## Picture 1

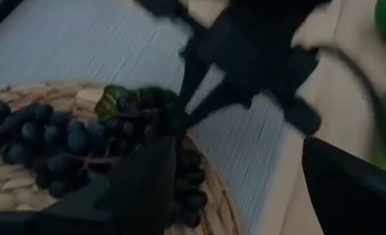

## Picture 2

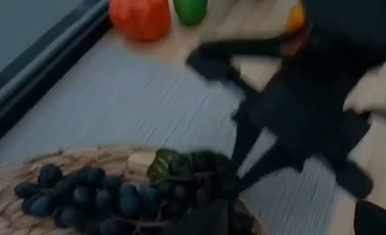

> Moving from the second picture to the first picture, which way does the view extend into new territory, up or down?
Down
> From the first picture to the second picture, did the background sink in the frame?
Yes
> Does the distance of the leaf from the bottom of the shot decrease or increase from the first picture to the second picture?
Decrease
